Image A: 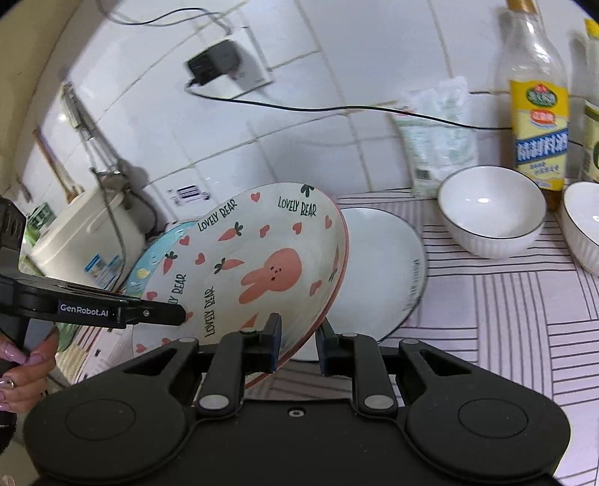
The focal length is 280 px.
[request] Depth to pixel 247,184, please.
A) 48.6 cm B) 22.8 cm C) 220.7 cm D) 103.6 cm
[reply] A)
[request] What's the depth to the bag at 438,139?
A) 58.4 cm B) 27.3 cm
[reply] B)
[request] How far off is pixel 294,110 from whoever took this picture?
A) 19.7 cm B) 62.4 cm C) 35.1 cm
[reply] C)
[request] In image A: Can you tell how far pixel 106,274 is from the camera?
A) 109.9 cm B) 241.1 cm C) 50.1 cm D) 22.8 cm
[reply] C)
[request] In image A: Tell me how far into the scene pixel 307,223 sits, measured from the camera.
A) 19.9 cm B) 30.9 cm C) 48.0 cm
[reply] A)
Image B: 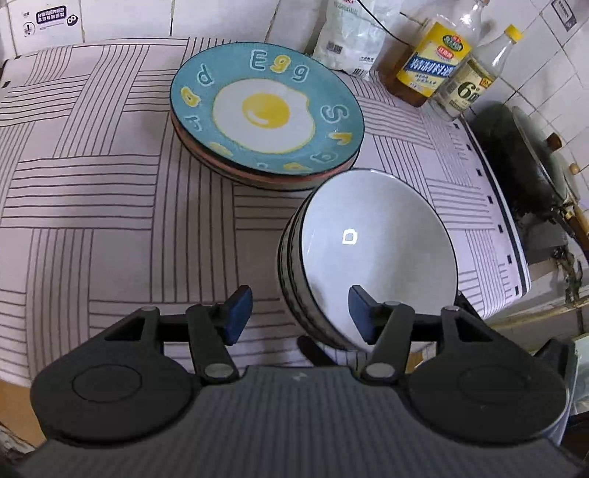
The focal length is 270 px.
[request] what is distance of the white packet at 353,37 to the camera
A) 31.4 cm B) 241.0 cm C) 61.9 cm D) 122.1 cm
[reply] A)
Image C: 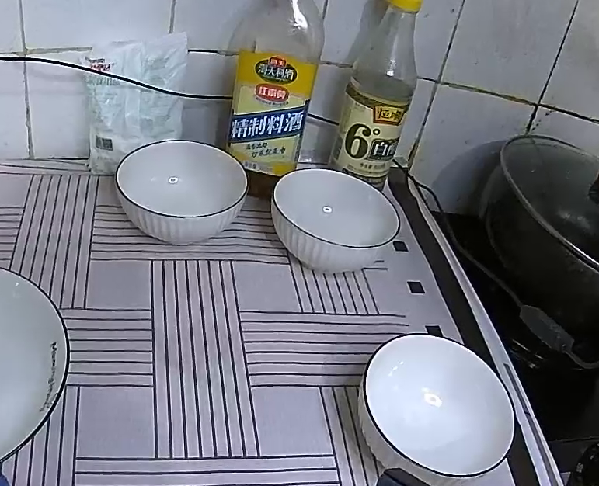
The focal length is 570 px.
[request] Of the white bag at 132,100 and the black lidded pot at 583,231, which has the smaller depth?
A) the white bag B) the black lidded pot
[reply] A)
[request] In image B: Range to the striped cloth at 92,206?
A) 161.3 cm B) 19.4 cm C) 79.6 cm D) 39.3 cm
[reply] B)
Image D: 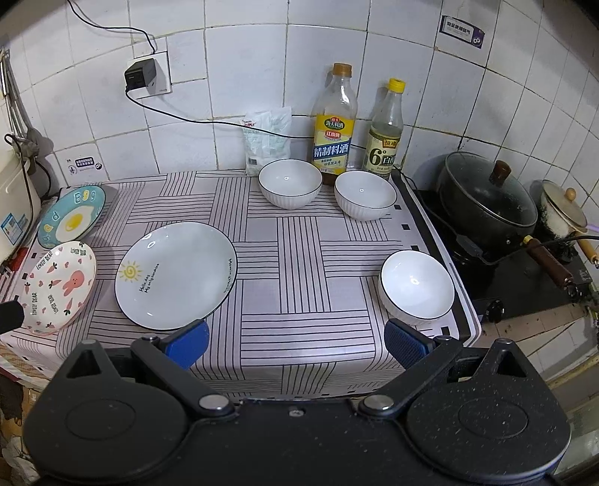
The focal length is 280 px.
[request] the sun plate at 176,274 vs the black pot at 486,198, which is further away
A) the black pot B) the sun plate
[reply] A)
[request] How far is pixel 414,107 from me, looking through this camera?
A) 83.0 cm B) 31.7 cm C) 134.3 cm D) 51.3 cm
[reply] D)
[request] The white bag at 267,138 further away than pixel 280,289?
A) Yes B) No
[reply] A)
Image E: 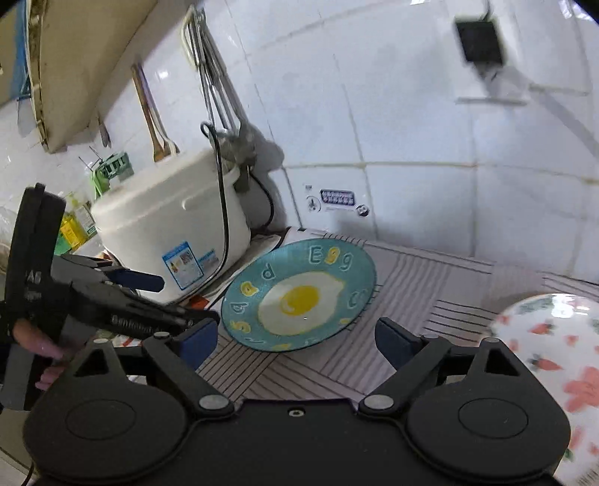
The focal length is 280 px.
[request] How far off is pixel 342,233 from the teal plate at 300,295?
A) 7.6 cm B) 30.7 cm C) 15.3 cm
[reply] C)
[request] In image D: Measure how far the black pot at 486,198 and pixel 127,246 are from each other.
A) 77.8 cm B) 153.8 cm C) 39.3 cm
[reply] A)
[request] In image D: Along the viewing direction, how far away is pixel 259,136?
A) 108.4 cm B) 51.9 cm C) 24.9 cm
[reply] B)
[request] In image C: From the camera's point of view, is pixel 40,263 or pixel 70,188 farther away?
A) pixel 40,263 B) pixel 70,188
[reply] B)
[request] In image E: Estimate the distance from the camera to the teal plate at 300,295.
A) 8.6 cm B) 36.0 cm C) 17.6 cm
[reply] B)
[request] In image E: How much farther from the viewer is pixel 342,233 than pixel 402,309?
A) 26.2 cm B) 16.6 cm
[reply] B)
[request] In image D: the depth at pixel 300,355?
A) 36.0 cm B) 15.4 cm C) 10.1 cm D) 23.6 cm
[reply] A)
